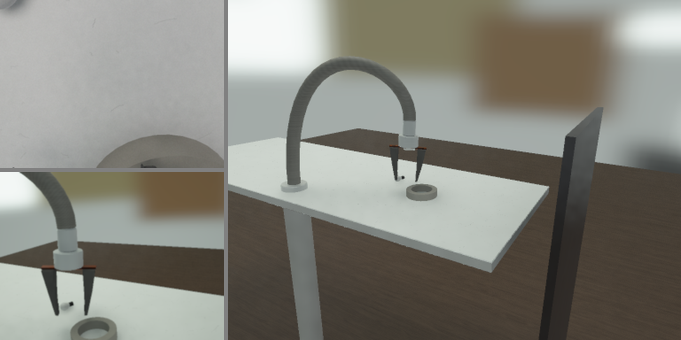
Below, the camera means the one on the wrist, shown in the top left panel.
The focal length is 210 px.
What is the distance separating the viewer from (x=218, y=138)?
0.16m

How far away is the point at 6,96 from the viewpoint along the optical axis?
0.438ft

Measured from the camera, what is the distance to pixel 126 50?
0.13 meters

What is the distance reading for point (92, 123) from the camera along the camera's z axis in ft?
0.48

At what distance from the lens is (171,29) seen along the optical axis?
0.13 meters

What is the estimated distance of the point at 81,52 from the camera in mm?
131

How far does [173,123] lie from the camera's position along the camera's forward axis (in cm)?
15.2

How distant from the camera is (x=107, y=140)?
0.494 feet
